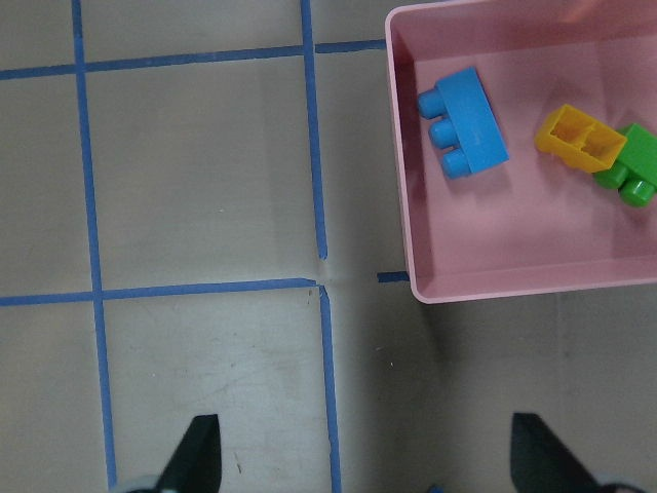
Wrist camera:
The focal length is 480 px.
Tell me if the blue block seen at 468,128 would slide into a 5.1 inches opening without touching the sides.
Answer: Yep
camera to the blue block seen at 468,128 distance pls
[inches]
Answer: 17.7
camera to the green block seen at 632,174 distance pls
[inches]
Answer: 17.8
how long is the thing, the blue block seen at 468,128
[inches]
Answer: 3.7
